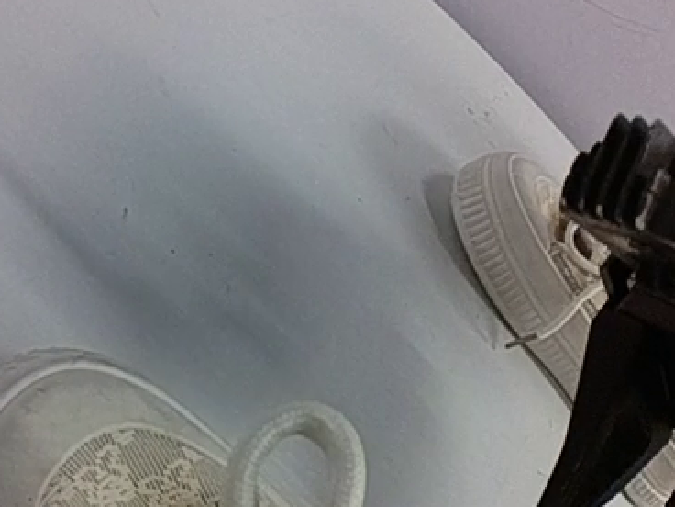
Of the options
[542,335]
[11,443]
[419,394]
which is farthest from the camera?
[542,335]

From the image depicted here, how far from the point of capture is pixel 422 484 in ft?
0.81

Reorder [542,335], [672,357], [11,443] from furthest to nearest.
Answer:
[542,335]
[672,357]
[11,443]

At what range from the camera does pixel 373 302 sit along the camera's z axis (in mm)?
290

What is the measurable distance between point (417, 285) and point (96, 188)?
0.17 meters

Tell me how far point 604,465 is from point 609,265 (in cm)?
6.6

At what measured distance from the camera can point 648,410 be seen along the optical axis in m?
0.19

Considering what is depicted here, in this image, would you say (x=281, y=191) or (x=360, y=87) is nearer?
(x=281, y=191)

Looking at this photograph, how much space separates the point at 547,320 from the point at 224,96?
0.686 ft

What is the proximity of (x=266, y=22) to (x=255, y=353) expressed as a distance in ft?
0.78

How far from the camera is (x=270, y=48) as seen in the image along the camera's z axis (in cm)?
36.4

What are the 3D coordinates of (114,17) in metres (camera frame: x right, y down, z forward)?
(-0.113, -0.125, 0.296)

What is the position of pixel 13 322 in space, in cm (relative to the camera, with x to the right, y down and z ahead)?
(-10.4, 2.1, 18.1)

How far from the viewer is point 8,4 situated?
25.6 centimetres

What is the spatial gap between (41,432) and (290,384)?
0.408 feet

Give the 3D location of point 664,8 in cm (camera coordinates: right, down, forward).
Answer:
(33.1, -24.8, 54.1)

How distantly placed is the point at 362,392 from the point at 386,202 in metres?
0.12

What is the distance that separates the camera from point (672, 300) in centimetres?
17.3

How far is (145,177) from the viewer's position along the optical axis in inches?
9.83

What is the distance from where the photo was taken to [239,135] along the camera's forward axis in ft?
0.99

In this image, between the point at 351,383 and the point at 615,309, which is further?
the point at 351,383

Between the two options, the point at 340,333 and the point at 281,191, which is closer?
the point at 340,333

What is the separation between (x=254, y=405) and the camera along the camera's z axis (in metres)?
0.22
